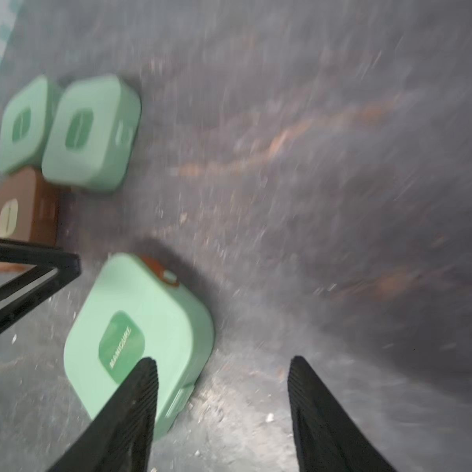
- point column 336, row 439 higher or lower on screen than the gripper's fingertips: lower
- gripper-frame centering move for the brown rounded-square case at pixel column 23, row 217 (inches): left by 8.8 / down by 1.3
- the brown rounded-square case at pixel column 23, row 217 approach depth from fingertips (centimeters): 20.4
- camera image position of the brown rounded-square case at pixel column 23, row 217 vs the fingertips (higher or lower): higher
